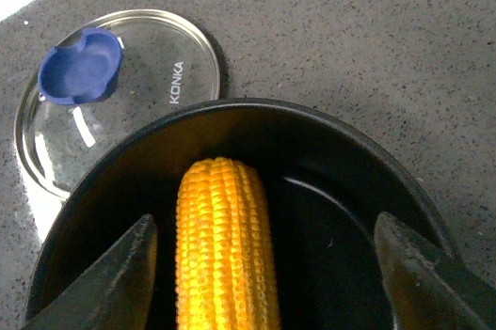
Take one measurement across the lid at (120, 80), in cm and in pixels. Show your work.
Actual size ≈ 16.7 cm
Endpoints: (17, 149), (197, 30)
Apparent size = √((197 - 17)² + (149 - 30)²) = 216 px
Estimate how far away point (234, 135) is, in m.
0.187
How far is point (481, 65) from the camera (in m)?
0.249
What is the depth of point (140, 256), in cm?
8.6
